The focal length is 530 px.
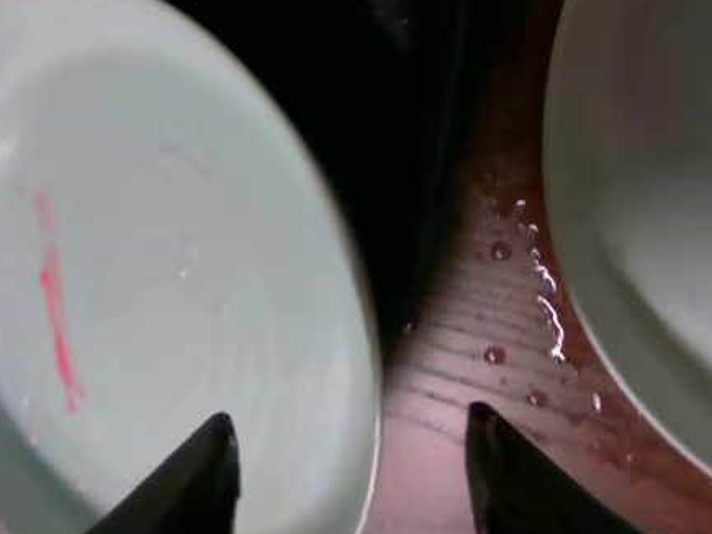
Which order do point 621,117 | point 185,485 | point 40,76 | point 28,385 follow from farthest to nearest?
point 28,385, point 40,76, point 621,117, point 185,485

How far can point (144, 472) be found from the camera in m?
0.188

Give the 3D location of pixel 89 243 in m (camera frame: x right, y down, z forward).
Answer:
(-0.086, -0.008, 0.167)

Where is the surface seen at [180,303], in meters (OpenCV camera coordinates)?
(-0.054, 0.011, 0.161)

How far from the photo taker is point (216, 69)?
13.2 cm

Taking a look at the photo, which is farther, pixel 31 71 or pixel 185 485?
pixel 31 71

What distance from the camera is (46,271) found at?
17.7 cm

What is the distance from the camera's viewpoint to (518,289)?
13.5 centimetres

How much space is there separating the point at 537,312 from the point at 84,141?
0.452 ft

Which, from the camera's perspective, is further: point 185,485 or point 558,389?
point 558,389

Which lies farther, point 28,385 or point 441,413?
point 28,385

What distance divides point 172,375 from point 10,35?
0.114m

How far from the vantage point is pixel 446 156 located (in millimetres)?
126

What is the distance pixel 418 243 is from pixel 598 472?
7.8 cm

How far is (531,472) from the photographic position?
0.226ft

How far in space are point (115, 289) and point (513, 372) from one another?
4.88 inches

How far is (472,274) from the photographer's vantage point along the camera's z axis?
137 millimetres

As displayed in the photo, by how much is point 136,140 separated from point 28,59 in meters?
0.043

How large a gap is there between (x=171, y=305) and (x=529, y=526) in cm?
12.6

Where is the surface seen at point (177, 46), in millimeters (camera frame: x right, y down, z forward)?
(-46, -56, 133)

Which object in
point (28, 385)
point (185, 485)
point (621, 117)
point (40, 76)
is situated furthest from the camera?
point (28, 385)

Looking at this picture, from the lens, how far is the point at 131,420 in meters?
0.184

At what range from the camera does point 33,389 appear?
19.8 centimetres
